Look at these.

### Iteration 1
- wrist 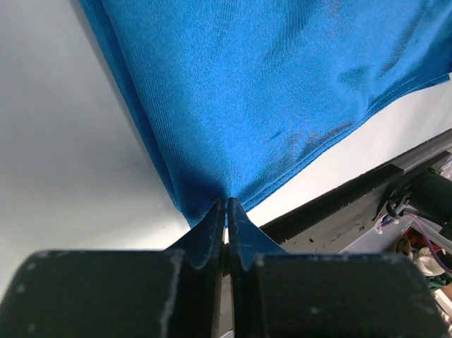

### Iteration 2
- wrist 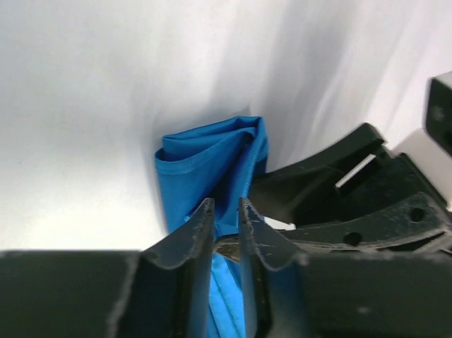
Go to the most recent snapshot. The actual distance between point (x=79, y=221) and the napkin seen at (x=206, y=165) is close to 84 millimetres.
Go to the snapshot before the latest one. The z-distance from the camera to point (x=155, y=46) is 90 millimetres.
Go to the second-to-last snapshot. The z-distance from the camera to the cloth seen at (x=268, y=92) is 137 millimetres.
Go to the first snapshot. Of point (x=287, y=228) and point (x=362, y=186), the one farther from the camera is point (x=362, y=186).
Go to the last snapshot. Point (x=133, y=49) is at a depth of 143 millimetres.
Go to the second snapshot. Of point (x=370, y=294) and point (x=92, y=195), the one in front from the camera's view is point (x=370, y=294).
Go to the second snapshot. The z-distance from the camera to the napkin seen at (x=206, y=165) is 184 millimetres.
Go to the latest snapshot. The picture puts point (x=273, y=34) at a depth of 195 millimetres.
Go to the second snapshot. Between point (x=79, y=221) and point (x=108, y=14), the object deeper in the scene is point (x=79, y=221).
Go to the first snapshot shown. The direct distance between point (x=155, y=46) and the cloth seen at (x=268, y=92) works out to 65 millimetres.
